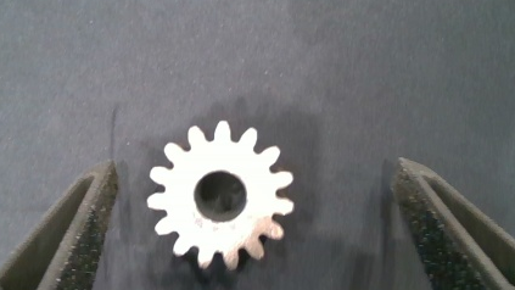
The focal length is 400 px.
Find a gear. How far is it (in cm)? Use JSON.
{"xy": [219, 201], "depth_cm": 13.5}
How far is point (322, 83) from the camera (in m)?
0.13
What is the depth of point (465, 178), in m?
0.13
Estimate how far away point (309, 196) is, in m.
0.14
